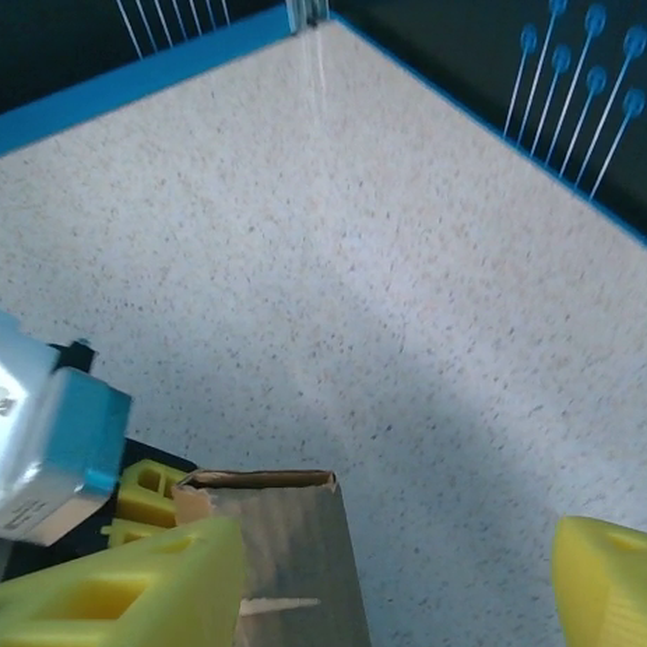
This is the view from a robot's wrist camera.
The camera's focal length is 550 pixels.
Does reaching the box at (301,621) mean moving the hand left or right?
Left

How far must the jaws travel forward to reach the level of the box (millimetres)? A rough figure will do. Write numbers in words.
Thirty-six millimetres

